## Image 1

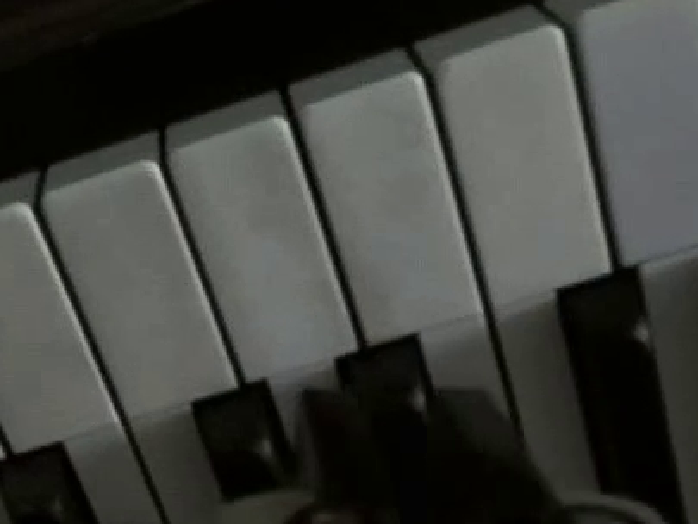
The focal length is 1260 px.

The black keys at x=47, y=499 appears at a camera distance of 9.1 inches.
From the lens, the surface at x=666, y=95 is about 8.8 inches away.
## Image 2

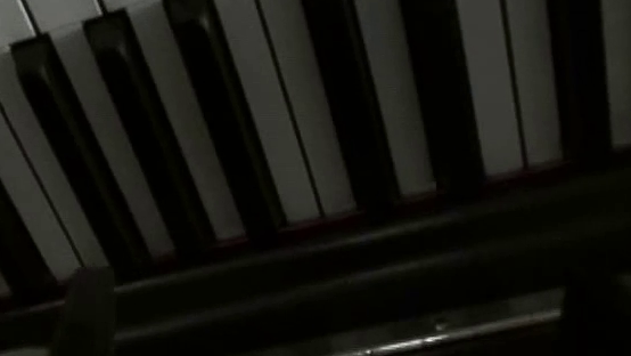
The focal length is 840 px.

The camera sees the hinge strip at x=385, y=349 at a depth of 10.6 inches.
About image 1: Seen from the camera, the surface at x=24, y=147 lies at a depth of 8.9 inches.
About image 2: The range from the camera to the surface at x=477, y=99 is 11.2 inches.
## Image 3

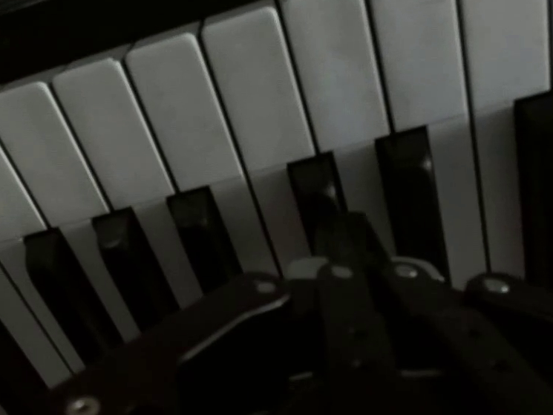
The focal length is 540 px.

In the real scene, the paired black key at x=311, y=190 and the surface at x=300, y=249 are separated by 1.1 inches, point to point.
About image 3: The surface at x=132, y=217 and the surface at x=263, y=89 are 2.4 inches apart.
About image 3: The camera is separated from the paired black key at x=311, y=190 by 6.7 inches.
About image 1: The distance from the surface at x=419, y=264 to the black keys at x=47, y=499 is 3.2 inches.
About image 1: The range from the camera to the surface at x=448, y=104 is 8.6 inches.
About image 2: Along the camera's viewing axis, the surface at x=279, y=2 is 10.3 inches out.
